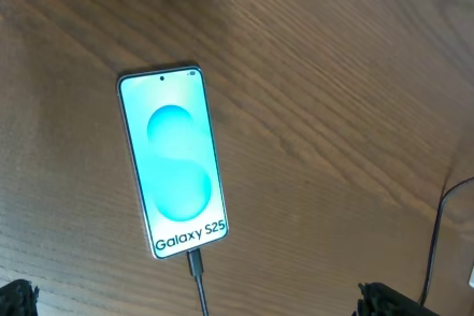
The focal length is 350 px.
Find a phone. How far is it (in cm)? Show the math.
Location: (163, 101)
Endpoints: (157, 71), (193, 248)
Apparent size = √((193 - 157)² + (248 - 71)²) = 181 px
Real size ≈ 14.4 cm
Distance from the camera = focal length × real size / apparent size = 350 × 14.4 / 181 = 27.8 cm
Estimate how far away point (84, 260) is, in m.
0.263
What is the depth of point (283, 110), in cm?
32.8
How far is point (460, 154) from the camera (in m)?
0.464
